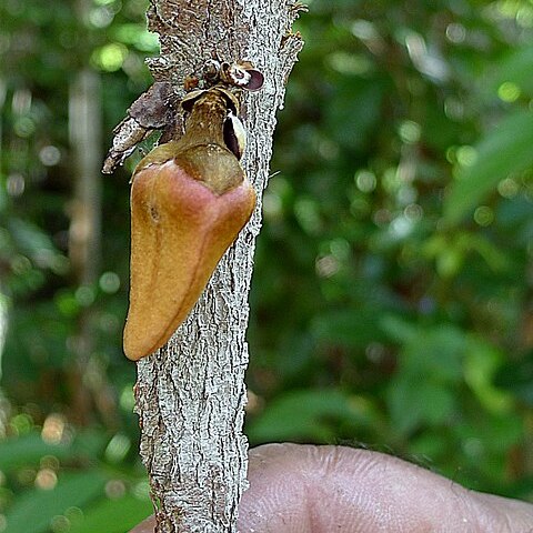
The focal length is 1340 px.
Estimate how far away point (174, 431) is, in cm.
27.8
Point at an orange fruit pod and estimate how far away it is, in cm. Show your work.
Location: (183, 219)
Endpoints: (137, 359), (223, 90)
Apparent size = √((223 - 137)² + (359 - 90)²) = 282 px
Real size ≈ 5.4 cm
Distance = focal length · real size / apparent size = 1340 · 5.4 / 282 = 25.7 cm
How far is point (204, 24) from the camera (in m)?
0.268
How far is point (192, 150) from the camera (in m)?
0.257
